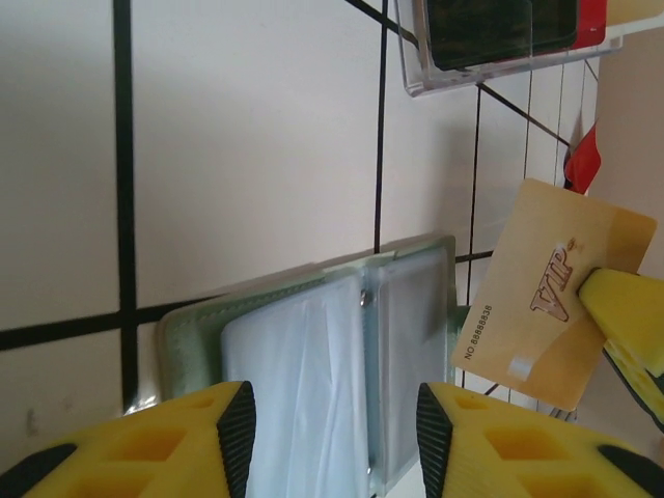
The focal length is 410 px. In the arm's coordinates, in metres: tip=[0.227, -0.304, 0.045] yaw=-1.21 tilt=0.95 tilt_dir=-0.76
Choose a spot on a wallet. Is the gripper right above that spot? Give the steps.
Wallet: at (335, 344)
Where the gripper would land: (237, 364)
Gap right in the image ≈ 0.045 m
Gap up in the image ≈ -0.006 m, ignoring height (the point only appears above the landing spot because of the viewpoint)
Image right, in the arm's axes = (cos(yaw), sin(yaw)) = (cos(-1.21), sin(-1.21)) = (0.353, -0.936)
Image up, in the arm's axes = (-sin(yaw), cos(yaw)) = (0.936, 0.353)
Move = gap right × image right + gap up × image up = 0.045 × (0.353, -0.936) + (-0.006) × (0.936, 0.353) = (0.010, -0.044) m
New position = tip + move = (0.227, -0.304) + (0.010, -0.044) = (0.237, -0.348) m
Distance to move = √(0.010² + (-0.044)²) = 0.045 m
Lined up (within 0.02 m)? 0.045 ≥ 0.02, so no
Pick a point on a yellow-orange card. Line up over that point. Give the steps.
Yellow-orange card: at (531, 337)
Where the gripper would land: (237, 364)
Gap right in the image ≈ 0.110 m
Gap up in the image ≈ -0.009 m, ignoring height (the point only appears above the landing spot because of the viewpoint)
Image right, in the arm's axes = (cos(yaw), sin(yaw)) = (cos(-1.21), sin(-1.21)) = (0.353, -0.936)
Image up, in the arm's axes = (-sin(yaw), cos(yaw)) = (0.936, 0.353)
Move = gap right × image right + gap up × image up = 0.110 × (0.353, -0.936) + (-0.009) × (0.936, 0.353) = (0.030, -0.106) m
New position = tip + move = (0.227, -0.304) + (0.030, -0.106) = (0.257, -0.410) m
Distance to move = √(0.030² + (-0.106)²) = 0.110 m
Lined up to begin with (within 0.02 m)? 0.110 ≥ 0.02, so no
